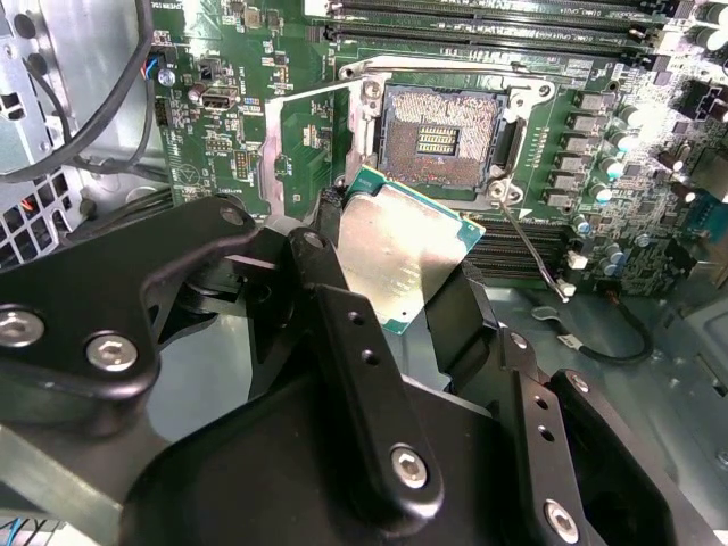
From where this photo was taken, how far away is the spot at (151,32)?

about 7.6 inches

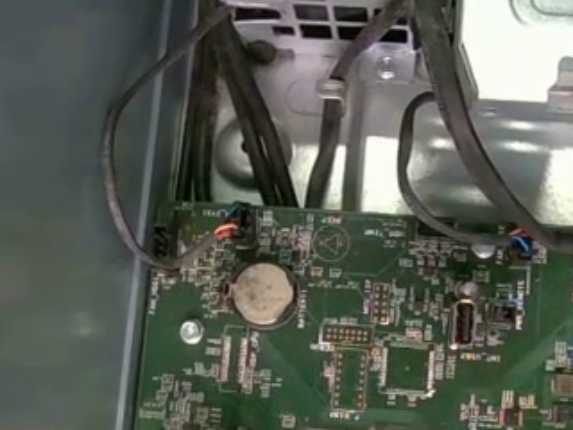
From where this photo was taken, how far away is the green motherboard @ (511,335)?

about 8.7 inches

